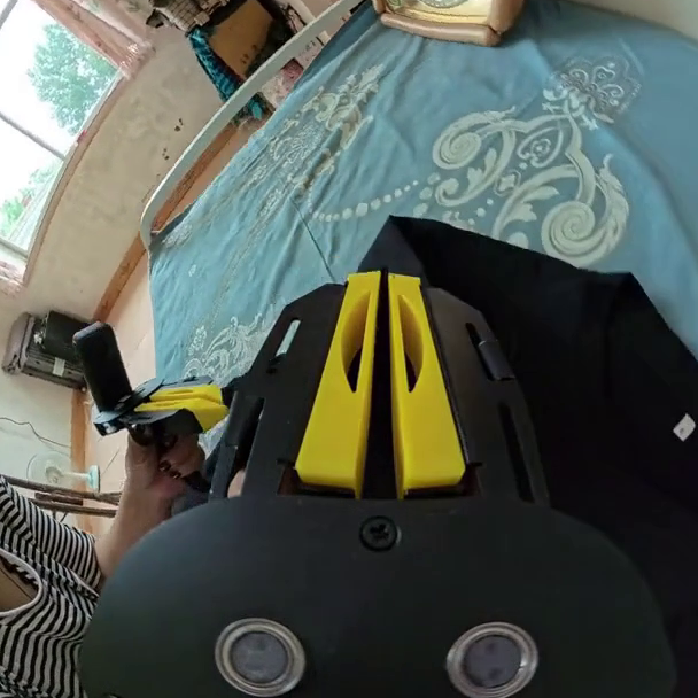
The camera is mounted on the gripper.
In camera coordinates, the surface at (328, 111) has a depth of 26.9 inches.
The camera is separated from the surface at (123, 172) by 118.7 inches.
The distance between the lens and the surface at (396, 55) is 22.9 inches.
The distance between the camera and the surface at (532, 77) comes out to 14.2 inches.
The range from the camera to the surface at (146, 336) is 129.1 inches.
